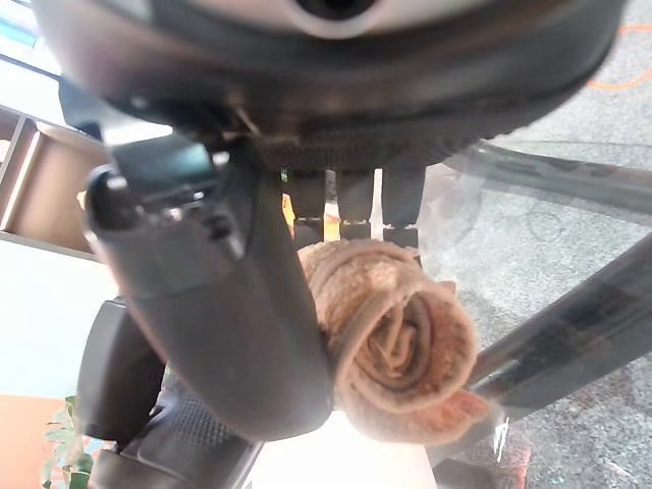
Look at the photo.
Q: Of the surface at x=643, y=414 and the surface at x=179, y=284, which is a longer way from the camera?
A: The surface at x=643, y=414.
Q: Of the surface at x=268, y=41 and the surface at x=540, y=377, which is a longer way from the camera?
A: The surface at x=540, y=377.
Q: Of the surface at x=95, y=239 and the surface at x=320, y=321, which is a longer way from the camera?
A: The surface at x=320, y=321.
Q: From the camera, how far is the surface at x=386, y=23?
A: The surface at x=386, y=23 sits about 4.7 centimetres away.
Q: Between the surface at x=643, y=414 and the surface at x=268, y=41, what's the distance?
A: Approximately 53.2 centimetres.
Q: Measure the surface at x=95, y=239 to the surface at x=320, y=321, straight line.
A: ~5.8 centimetres
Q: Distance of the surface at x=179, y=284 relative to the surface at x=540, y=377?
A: About 24.2 centimetres apart.
